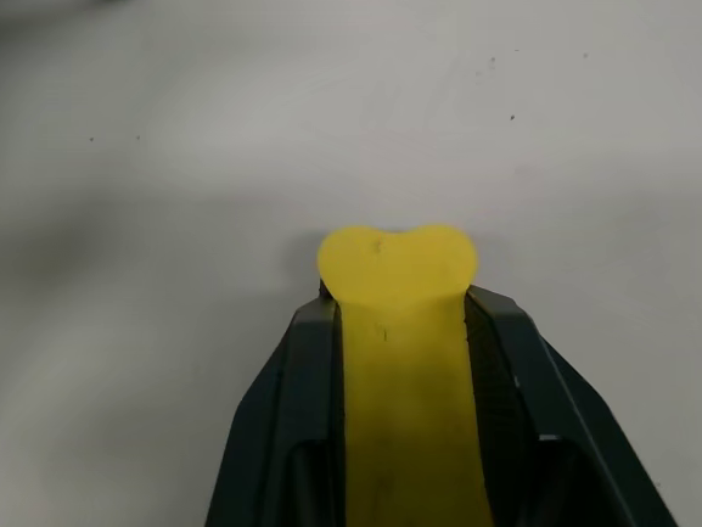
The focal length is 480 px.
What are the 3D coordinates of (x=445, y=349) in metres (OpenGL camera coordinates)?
(0.018, -0.016, -0.090)

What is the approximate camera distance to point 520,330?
0.07m

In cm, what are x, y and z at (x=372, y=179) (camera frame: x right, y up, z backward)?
(0.6, 2.2, -12.5)

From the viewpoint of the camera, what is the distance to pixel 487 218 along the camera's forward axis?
0.393ft

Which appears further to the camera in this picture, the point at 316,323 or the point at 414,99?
the point at 414,99

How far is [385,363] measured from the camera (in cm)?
8.9

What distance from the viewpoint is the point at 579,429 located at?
0.203 feet

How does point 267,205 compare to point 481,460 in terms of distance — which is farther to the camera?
point 267,205

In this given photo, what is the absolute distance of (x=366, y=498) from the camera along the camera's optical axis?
79 millimetres

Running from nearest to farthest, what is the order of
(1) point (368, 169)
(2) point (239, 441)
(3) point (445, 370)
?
1. (2) point (239, 441)
2. (3) point (445, 370)
3. (1) point (368, 169)

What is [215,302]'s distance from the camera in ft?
0.35

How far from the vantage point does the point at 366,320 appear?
9.3cm

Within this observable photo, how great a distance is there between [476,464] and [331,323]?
3.4 centimetres

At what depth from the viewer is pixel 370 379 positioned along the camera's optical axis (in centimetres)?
8.8

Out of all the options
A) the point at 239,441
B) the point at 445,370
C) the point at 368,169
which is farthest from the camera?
the point at 368,169

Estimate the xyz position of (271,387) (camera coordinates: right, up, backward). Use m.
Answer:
(-0.011, -0.018, -0.069)

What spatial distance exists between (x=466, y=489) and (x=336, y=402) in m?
0.03

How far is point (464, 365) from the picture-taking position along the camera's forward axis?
0.09 metres

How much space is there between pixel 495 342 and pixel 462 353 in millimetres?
17

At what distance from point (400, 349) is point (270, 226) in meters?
0.05

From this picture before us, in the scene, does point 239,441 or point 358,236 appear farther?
point 358,236

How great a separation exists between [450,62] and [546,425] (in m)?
0.12
